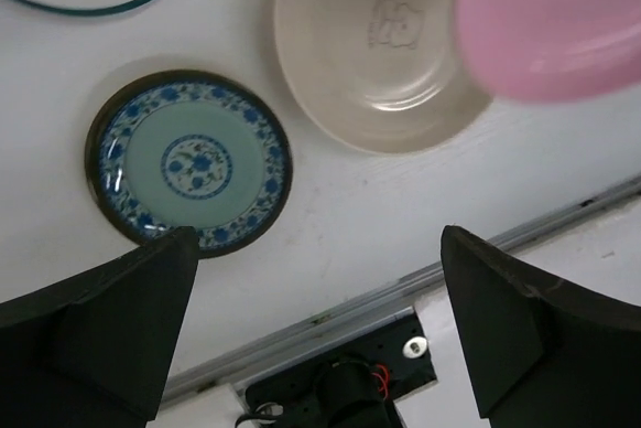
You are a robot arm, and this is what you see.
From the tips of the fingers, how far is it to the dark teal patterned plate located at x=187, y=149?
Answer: around 21.5 cm
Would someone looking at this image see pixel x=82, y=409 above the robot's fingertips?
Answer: no
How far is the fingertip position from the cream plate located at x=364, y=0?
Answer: around 22.9 cm
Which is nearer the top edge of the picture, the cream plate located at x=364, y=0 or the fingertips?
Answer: the cream plate located at x=364, y=0
